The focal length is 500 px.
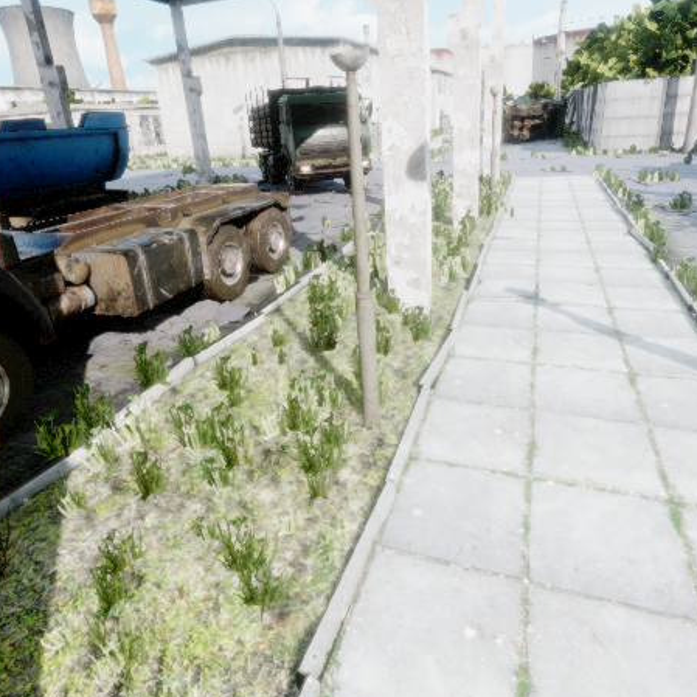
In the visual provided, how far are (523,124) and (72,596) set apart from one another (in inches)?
1649

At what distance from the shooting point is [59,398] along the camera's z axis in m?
5.86

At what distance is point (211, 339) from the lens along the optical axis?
23.0 ft

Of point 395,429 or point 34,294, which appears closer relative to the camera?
point 395,429

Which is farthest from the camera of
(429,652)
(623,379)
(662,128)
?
(662,128)

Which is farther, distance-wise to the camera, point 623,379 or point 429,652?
point 623,379

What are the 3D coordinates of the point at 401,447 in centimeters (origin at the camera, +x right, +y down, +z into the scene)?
(45, 83, 437)

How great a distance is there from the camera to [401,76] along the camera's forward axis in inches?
237

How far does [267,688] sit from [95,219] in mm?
6545

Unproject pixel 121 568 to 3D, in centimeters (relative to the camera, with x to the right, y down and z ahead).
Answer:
(-155, 149, 363)

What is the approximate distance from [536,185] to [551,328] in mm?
13332

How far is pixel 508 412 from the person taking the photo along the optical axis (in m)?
4.97

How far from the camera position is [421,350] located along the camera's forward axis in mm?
6320

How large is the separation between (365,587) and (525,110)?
131 feet

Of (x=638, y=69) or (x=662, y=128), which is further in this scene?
(x=638, y=69)

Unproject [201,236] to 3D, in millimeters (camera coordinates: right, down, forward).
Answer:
(-2277, -1756, 7568)

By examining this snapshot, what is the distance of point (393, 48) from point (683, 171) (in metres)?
18.3

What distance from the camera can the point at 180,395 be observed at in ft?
18.8

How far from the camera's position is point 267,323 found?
24.5 ft

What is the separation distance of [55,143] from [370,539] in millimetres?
10916

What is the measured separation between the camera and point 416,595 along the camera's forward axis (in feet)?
10.8

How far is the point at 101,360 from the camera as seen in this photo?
668cm

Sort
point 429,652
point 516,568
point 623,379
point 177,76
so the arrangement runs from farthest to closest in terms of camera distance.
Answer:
point 177,76, point 623,379, point 516,568, point 429,652
